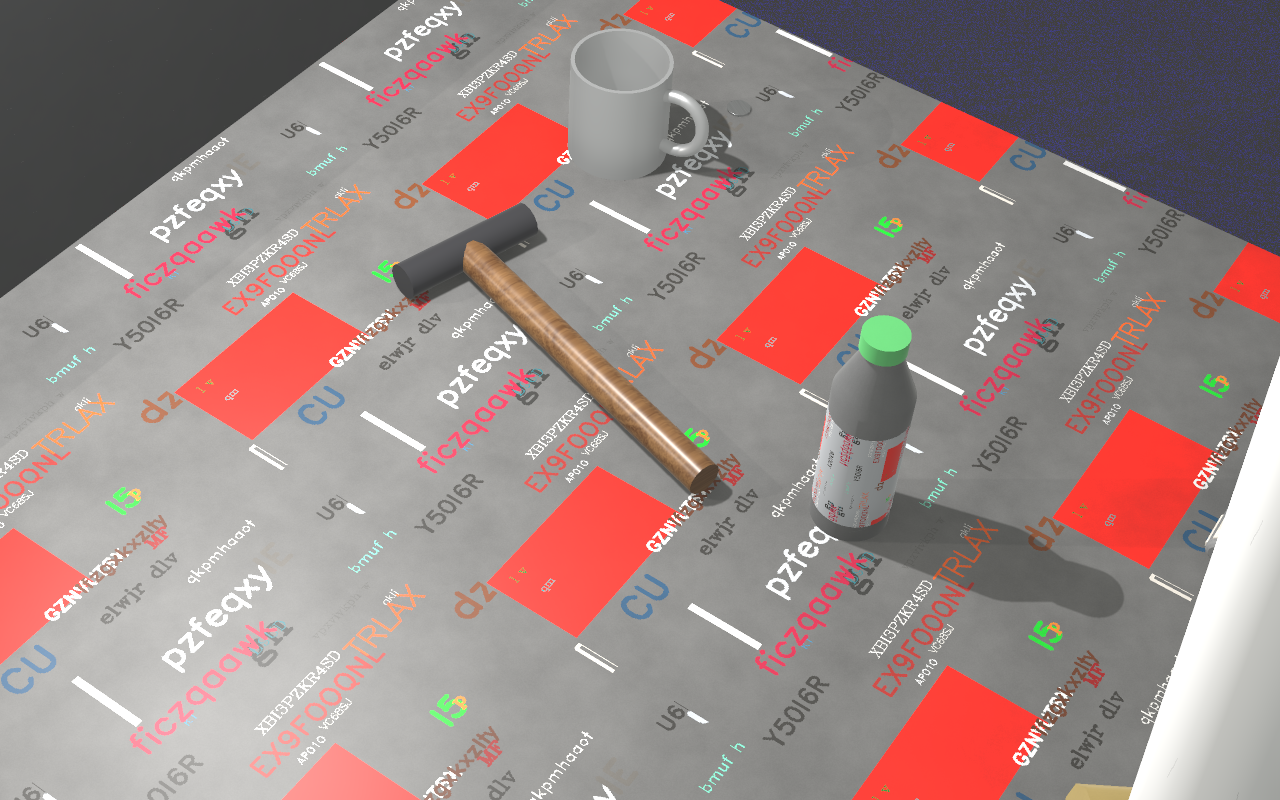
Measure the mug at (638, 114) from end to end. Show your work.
Physical size: about 11.0 cm
Opposite edges: (638, 31), (638, 177)
Size in pixels = 177 - 31 = 146 px
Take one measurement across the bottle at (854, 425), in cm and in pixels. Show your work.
Physical size: about 5.1 cm
Opposite edges: (825, 420), (907, 436)
Size in pixels = sqrt((907 - 825)^2 + (436 - 420)^2) = 84 px
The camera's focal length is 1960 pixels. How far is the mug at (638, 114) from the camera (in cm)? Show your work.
Depth = focal length * physical size / size in pixels = 1960 * 11.0 / 146 = 147.7 cm
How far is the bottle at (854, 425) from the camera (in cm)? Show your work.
Depth = focal length * physical size / size in pixels = 1960 * 5.1 / 84 = 119.0 cm
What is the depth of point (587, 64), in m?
1.492
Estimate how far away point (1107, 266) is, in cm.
146.1
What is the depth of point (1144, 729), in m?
1.191
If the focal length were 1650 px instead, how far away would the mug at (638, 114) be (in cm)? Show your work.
Depth = focal length * physical size / size in pixels = 1650 * 11.0 / 146 = 124.3 cm
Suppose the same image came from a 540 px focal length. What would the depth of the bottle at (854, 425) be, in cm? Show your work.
Depth = focal length * physical size / size in pixels = 540 * 5.1 / 84 = 32.8 cm
